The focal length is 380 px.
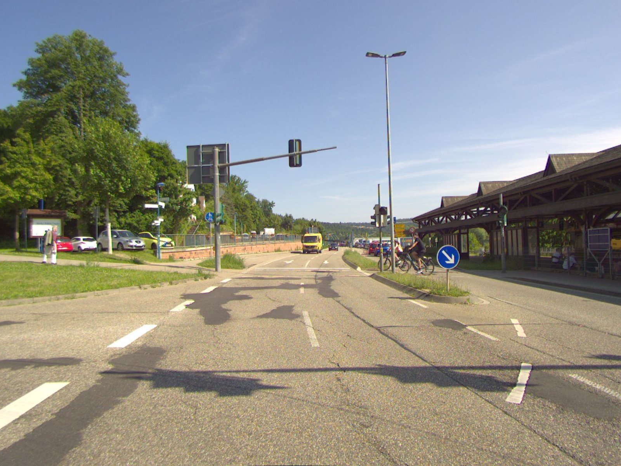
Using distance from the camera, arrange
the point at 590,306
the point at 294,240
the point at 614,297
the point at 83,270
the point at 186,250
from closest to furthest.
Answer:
1. the point at 590,306
2. the point at 614,297
3. the point at 83,270
4. the point at 186,250
5. the point at 294,240

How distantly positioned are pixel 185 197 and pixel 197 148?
42.8 ft

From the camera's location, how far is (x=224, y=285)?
504 inches

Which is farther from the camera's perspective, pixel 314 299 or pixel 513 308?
pixel 314 299

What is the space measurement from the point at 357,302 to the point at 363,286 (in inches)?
138

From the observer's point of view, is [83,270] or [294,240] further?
[294,240]

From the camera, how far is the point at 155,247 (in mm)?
26281

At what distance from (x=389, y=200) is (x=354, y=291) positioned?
6408 millimetres

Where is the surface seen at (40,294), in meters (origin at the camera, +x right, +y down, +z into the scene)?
(-7.14, 1.55, 9.83)

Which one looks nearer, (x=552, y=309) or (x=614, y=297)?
(x=552, y=309)

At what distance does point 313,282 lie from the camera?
13870mm

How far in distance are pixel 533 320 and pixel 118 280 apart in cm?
1135

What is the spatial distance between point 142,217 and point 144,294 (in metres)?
38.9

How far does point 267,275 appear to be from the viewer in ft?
53.8

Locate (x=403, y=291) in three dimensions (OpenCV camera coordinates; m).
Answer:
(2.76, 1.65, 11.45)

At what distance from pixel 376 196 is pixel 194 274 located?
381 inches

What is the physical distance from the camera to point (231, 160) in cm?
1918

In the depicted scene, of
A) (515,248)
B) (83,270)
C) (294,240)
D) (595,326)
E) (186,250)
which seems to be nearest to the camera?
(595,326)

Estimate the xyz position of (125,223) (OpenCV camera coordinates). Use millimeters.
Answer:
(-21770, -1135, 44329)

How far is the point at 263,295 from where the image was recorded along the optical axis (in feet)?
35.5

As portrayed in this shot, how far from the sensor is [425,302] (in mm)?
9739

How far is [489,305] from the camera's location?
8.98 meters

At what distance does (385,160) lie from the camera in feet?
54.8
